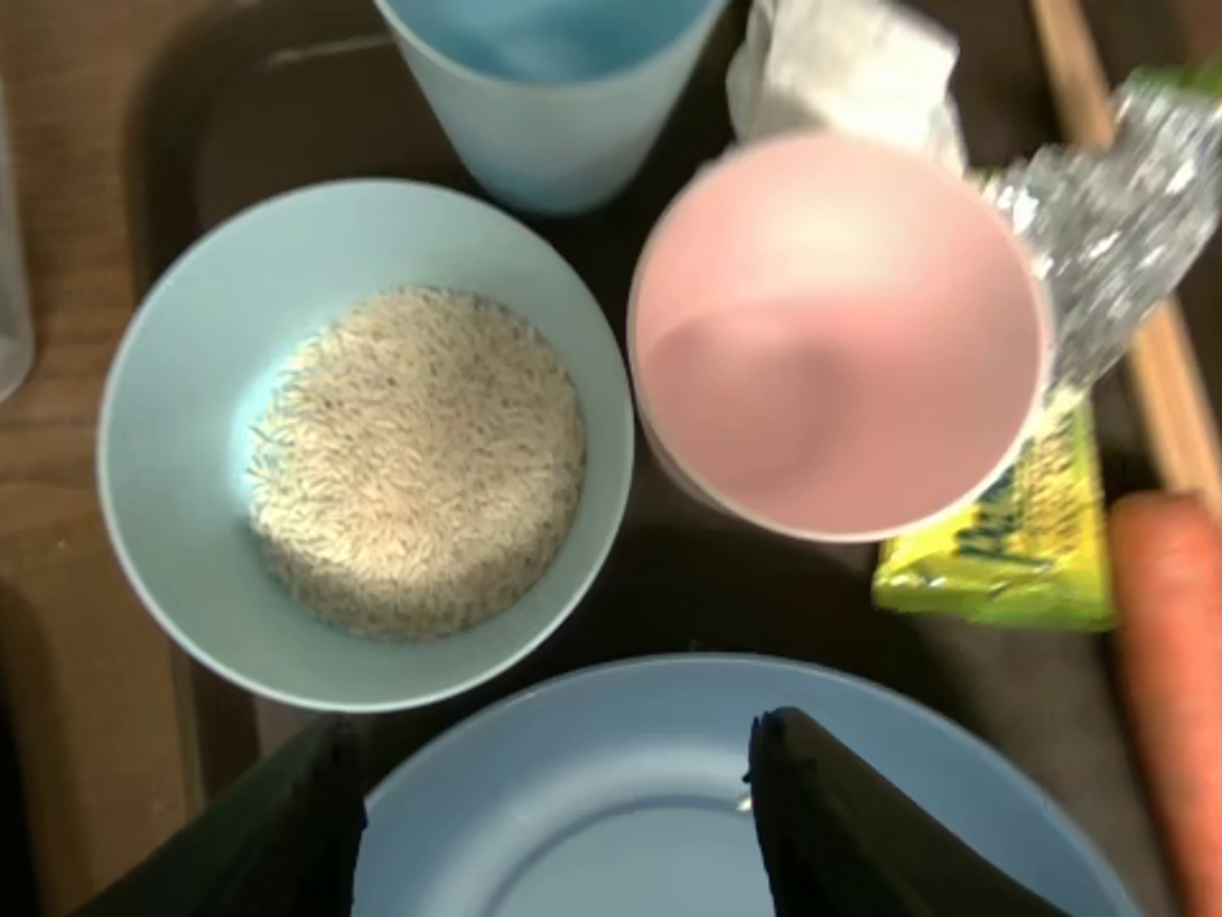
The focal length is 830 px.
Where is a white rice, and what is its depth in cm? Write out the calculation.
Position in the image: (418, 454)
Opposite edges: (418, 289), (418, 638)
Size in the image = 638 - 289 = 349 px
Actual size ≈ 9.4 cm
Depth = focal length × actual size / size in the image = 830 × 9.4 / 349 = 22.4 cm
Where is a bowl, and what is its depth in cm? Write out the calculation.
Position in the image: (344, 240)
Opposite edges: (365, 182), (365, 709)
Size in the image = 709 - 182 = 527 px
Actual size ≈ 12.1 cm
Depth = focal length × actual size / size in the image = 830 × 12.1 / 527 = 19.1 cm
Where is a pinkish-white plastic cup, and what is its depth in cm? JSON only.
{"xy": [810, 327], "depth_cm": 20.9}
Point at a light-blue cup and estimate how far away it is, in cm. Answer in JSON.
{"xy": [533, 90], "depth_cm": 15.7}
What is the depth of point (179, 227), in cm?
23.9
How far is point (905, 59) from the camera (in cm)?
21.7
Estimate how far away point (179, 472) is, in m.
0.206
